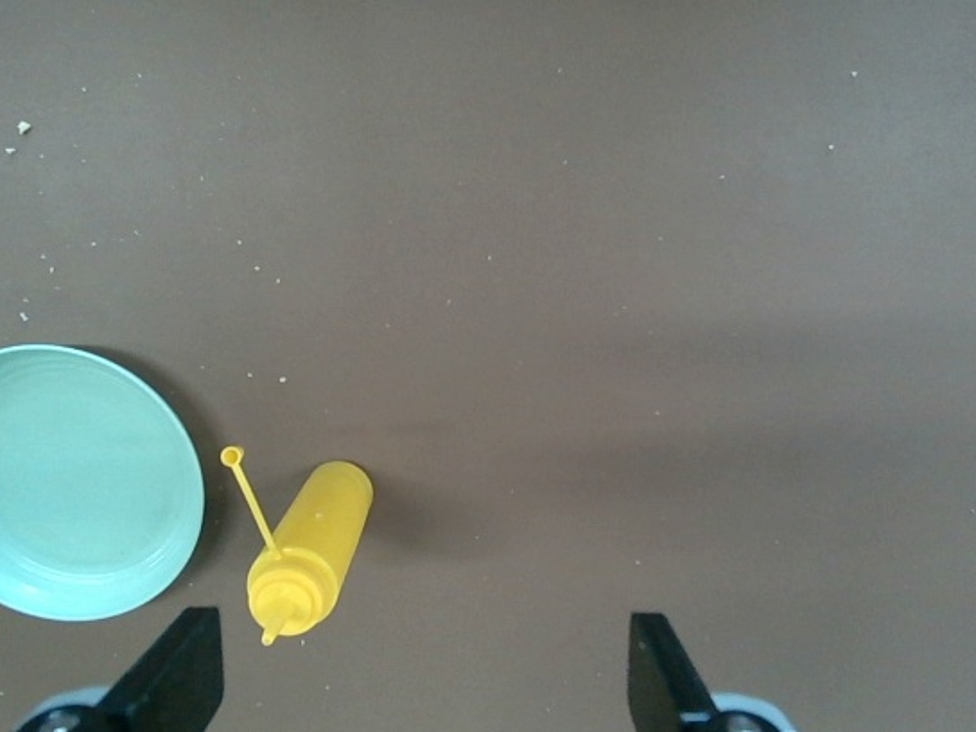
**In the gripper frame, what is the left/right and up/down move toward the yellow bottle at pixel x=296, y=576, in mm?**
left: 78 mm, then down: 63 mm

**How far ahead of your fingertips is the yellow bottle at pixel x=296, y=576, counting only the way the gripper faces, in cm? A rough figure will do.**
18 cm

